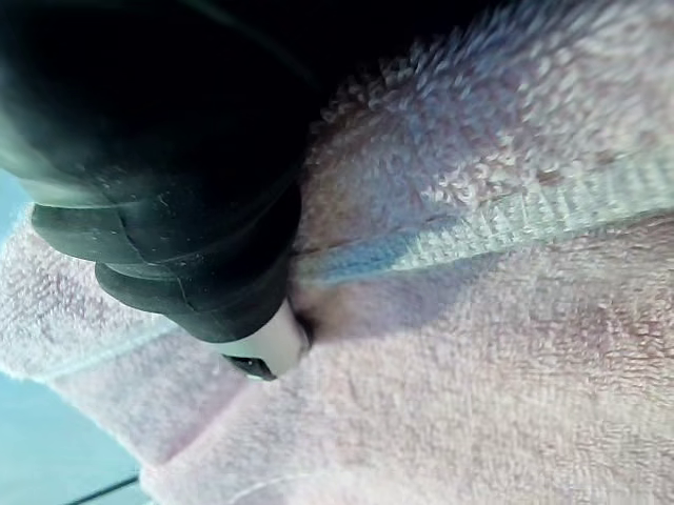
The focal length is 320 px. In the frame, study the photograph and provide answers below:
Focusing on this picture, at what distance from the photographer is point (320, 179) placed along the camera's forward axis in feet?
0.228

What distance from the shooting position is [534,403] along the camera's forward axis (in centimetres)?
9.5

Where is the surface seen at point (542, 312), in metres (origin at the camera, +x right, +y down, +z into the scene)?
(0.057, 0.013, 0.084)

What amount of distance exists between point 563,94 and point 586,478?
0.115 meters

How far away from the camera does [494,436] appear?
0.338ft

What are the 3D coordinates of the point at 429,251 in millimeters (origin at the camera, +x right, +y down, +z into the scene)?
(24, -3, 73)

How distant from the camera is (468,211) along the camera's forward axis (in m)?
0.065

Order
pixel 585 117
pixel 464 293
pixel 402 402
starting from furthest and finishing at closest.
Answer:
pixel 402 402, pixel 464 293, pixel 585 117

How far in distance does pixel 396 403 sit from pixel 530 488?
5.3 centimetres

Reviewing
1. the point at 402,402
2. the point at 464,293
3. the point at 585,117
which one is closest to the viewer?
the point at 585,117

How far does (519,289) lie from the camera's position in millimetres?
83

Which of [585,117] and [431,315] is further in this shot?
[431,315]

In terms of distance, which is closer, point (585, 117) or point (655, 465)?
point (585, 117)

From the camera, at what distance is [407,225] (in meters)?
0.070

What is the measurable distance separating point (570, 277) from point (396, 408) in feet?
0.218

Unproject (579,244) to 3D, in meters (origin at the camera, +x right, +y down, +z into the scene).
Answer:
(0.058, -0.005, 0.072)

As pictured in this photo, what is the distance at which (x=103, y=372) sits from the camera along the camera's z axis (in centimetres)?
11.3

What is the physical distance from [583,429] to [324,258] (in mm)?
94

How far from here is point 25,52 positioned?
0.098 ft

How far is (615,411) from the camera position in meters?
0.089

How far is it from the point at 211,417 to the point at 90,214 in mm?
98

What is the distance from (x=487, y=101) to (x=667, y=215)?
0.050 m

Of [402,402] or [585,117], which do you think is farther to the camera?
[402,402]
